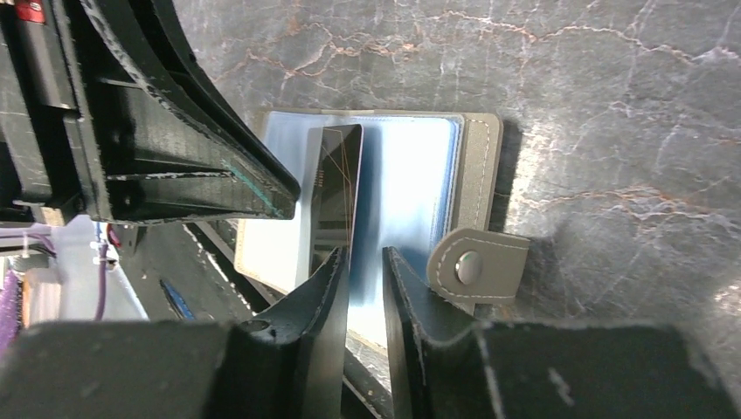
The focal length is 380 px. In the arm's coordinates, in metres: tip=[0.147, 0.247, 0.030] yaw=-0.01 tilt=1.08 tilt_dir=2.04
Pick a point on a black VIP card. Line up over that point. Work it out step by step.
Black VIP card: at (338, 169)
Going straight down, the gripper lands at: (398, 250)
Gap right in the picture ≈ -0.022 m
Gap up in the picture ≈ 0.036 m
Picture right, in the arm's axes = (cos(yaw), sin(yaw)) = (cos(-0.01), sin(-0.01)) = (1.000, -0.010)
Picture up, in the arm's axes = (-sin(yaw), cos(yaw)) = (0.010, 1.000)
Move = gap right * picture right + gap up * picture up = -0.022 * (1.000, -0.010) + 0.036 * (0.010, 1.000) = (-0.022, 0.036) m
Goal = tip + move = (0.147, 0.247) + (-0.022, 0.036) = (0.125, 0.283) m
Length of the move = sqrt((-0.022)^2 + 0.036^2) = 0.042 m
Already lined up (within 0.02 m)? 0.042 >= 0.02, so no
